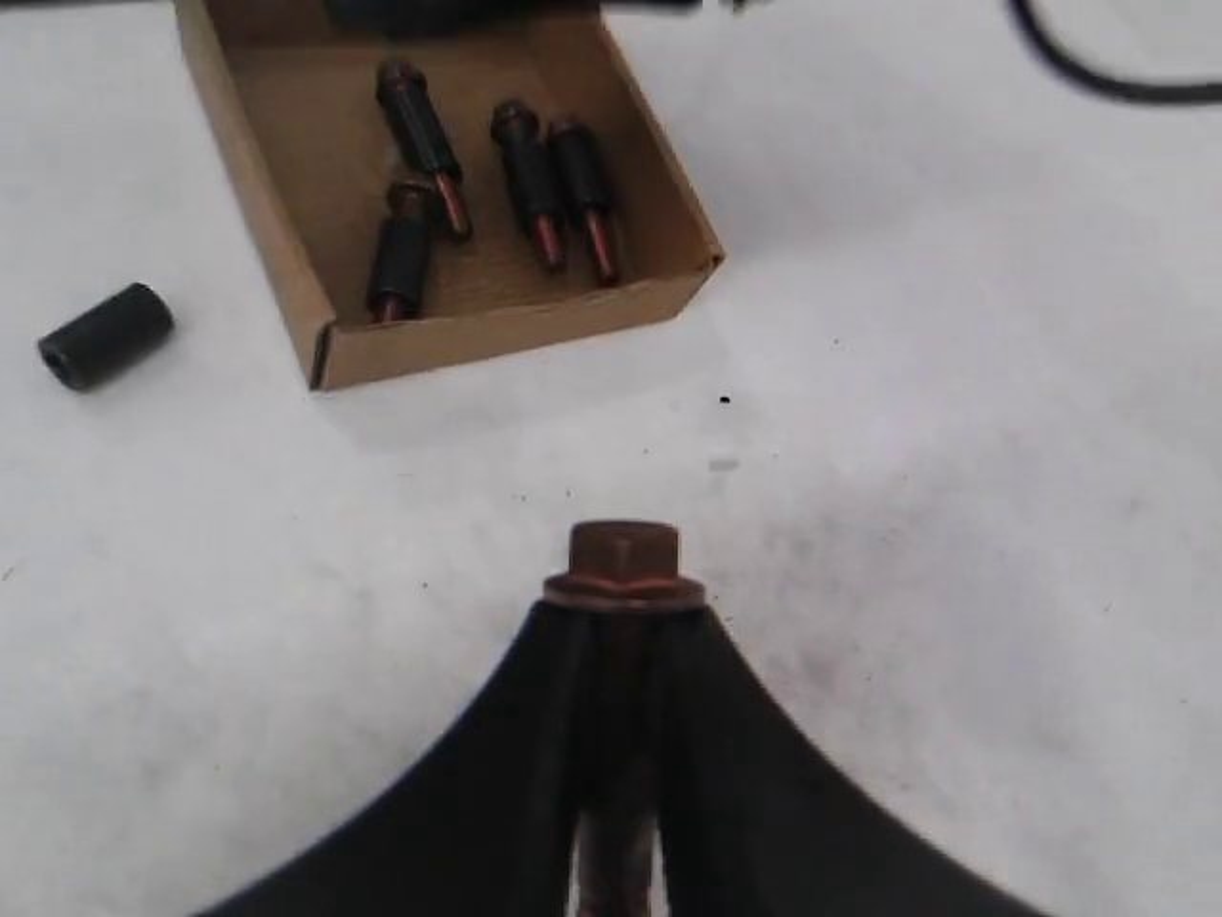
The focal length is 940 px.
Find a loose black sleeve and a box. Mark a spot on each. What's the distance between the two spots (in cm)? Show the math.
Loose black sleeve: pixel (107, 337), depth ≈ 30.3 cm
Box: pixel (503, 337), depth ≈ 34.7 cm
Offset in the image plane ≈ 12.0 cm
Depth offset = 34.7 − 30.3 = 4.4 cm
Distance = √(offset in the image plane² + depth offset²) = √(12.0² + 4.4²) = 12.8 cm
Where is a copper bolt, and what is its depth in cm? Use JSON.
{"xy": [625, 556], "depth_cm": 11.0}
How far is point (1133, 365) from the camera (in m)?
0.527
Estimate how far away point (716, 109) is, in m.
0.509
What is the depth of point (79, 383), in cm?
29.9
